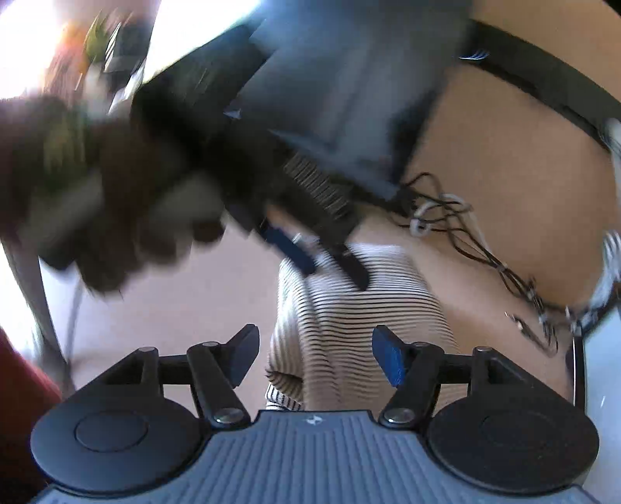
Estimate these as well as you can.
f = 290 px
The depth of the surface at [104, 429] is 1.7 in.
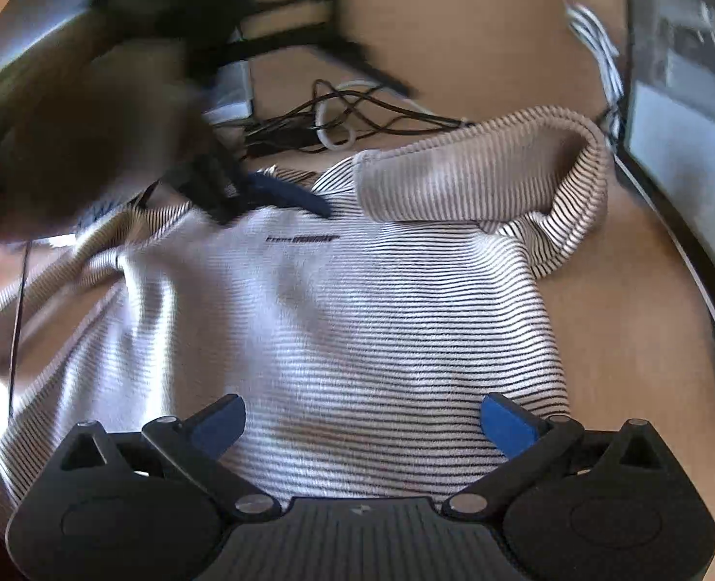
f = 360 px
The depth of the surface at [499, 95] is 14.4 in.
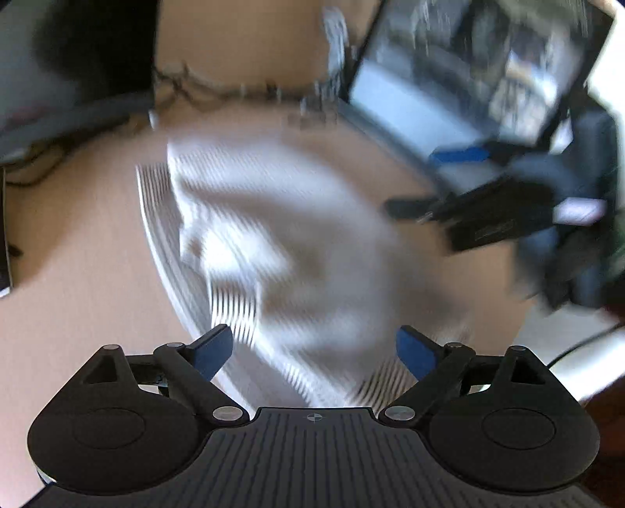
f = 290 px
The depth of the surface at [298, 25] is 15.6 in.
